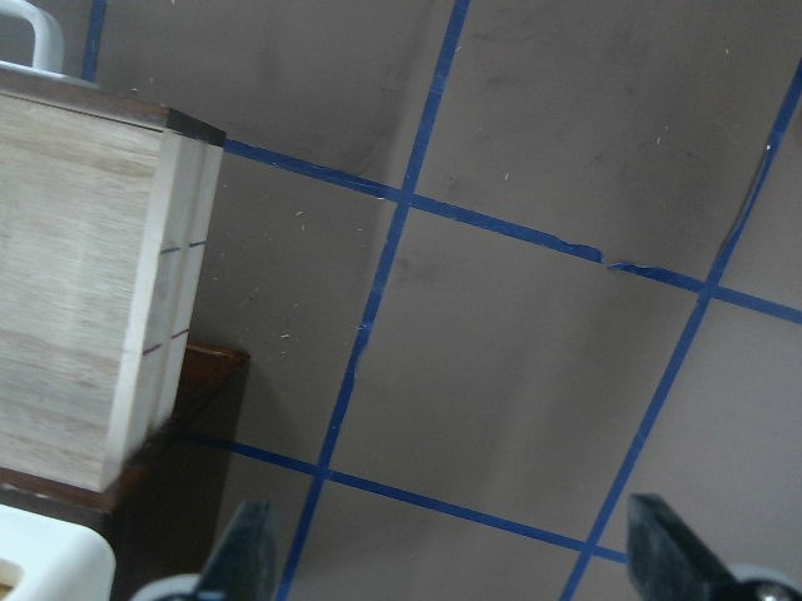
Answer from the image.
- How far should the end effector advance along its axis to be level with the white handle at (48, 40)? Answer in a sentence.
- Projected onto the approach axis, the distance from the fingertips to the white handle at (48, 40) comes to 13.2 cm.
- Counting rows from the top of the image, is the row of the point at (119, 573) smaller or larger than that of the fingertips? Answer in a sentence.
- The row number is larger for the point at (119, 573).
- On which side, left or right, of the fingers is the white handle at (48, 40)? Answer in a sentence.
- The lateral correction needed for the white handle at (48, 40) is to the left.
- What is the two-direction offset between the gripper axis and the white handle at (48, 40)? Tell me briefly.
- Move the gripper 18.3 cm left and 17.0 cm up.
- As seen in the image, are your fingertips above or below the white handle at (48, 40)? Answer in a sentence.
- In the image, the fingertips are below the white handle at (48, 40).
